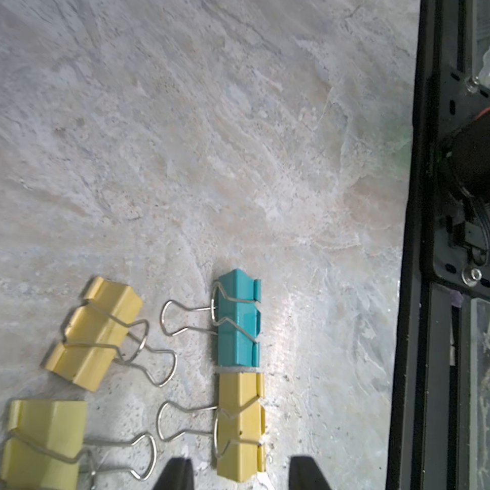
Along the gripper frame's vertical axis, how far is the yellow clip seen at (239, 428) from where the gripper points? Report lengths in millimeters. down by 56
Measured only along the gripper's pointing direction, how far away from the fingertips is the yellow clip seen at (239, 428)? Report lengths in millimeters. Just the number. 63
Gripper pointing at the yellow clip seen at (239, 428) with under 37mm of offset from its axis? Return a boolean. False
